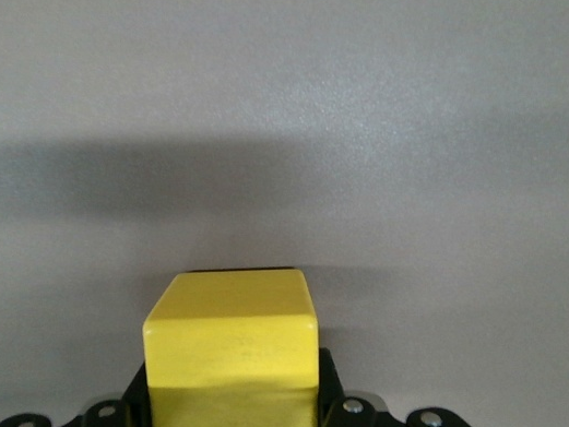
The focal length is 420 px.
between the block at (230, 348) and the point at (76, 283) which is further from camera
the point at (76, 283)
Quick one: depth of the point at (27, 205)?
15.4 centimeters
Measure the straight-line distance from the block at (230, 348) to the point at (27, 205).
9.8 centimeters
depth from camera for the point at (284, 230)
16.1 centimeters
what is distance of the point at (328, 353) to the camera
14.9 centimeters
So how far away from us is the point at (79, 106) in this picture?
15.0 centimeters
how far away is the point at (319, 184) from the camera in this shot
15.9 centimeters
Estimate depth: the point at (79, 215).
15.5 centimeters
